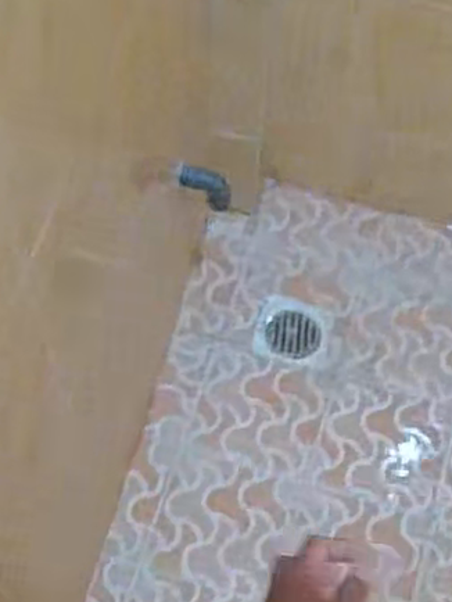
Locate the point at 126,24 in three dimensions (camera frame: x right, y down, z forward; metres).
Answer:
(-0.123, -0.343, 1.272)

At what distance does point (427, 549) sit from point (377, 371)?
294 millimetres

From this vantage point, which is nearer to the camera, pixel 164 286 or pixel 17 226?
pixel 17 226

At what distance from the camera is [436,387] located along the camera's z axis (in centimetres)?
144.6

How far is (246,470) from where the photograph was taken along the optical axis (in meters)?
1.373

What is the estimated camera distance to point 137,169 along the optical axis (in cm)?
137.5

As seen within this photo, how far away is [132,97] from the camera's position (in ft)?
4.362

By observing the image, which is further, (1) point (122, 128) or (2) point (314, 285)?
(2) point (314, 285)

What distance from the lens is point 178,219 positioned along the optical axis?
4.750 feet

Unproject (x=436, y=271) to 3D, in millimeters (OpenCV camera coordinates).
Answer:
(340, -47, 1542)

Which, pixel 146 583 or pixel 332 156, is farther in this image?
pixel 332 156

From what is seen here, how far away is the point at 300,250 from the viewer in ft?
5.115

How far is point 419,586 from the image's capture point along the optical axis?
128.6 centimetres

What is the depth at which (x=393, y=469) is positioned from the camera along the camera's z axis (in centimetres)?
137.7

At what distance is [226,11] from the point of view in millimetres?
1303

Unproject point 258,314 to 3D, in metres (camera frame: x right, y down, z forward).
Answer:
(0.052, 0.023, 1.504)

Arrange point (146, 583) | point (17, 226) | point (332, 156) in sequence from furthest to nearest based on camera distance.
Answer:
point (332, 156) → point (146, 583) → point (17, 226)

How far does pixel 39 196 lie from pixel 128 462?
30.58 inches

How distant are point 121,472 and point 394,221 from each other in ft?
1.956

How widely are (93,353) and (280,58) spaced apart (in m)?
0.483

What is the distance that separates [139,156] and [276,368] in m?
0.371

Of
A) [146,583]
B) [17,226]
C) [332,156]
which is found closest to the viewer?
[17,226]

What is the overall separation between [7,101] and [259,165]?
2.743 feet
